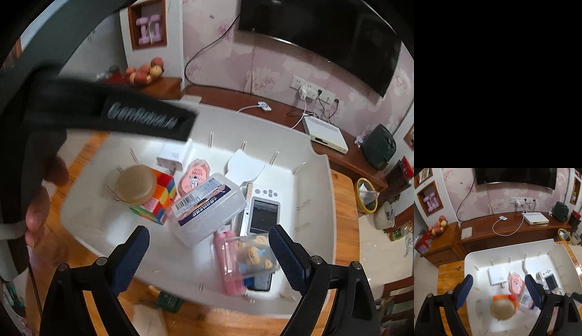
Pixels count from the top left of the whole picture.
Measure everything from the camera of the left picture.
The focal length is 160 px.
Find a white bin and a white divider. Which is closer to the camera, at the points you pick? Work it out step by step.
White bin: at (318, 196), depth ≈ 18.3 cm
White divider: at (245, 165), depth ≈ 24.7 cm
Compare the depths: 18.3 < 24.7
Answer: white bin
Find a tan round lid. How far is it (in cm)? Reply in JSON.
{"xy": [135, 183], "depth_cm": 16.6}
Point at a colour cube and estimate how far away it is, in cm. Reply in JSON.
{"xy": [159, 198], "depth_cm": 17.7}
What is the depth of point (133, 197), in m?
0.16
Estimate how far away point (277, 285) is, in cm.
17.2
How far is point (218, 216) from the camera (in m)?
0.17
